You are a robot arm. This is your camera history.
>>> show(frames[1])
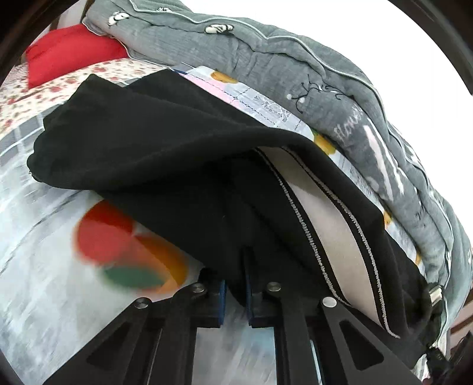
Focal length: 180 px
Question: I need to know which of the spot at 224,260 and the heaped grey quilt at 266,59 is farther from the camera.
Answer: The heaped grey quilt at 266,59 lies farther out.

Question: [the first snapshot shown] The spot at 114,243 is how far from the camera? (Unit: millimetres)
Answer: I'd say 96mm.

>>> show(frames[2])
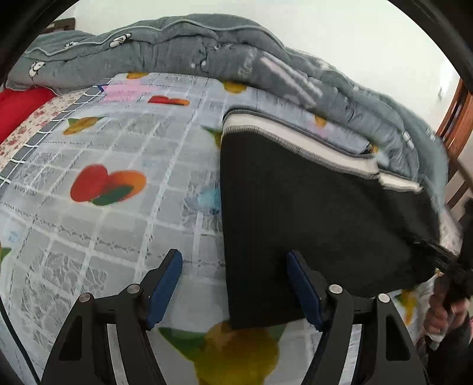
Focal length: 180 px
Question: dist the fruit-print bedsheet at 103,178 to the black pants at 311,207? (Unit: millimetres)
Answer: It's about 199mm.

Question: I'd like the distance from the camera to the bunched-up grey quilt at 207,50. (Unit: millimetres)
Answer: 324mm from the camera.

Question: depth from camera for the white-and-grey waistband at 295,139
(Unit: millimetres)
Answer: Estimated at 217mm.

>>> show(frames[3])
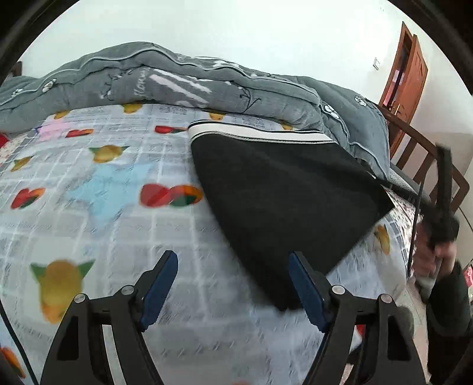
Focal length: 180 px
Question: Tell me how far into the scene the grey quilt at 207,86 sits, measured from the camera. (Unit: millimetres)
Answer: 411mm or so.

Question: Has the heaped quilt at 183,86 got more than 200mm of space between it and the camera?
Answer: yes

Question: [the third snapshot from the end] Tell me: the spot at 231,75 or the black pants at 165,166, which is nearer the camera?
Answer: The black pants at 165,166, by the look of it.

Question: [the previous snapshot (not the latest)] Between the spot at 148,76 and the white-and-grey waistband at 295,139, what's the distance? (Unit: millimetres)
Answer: Somewhere around 366mm.

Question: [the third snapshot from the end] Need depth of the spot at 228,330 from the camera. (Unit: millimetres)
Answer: It's roughly 94mm from the lens.

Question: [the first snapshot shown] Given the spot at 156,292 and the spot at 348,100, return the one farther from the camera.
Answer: The more distant is the spot at 348,100.

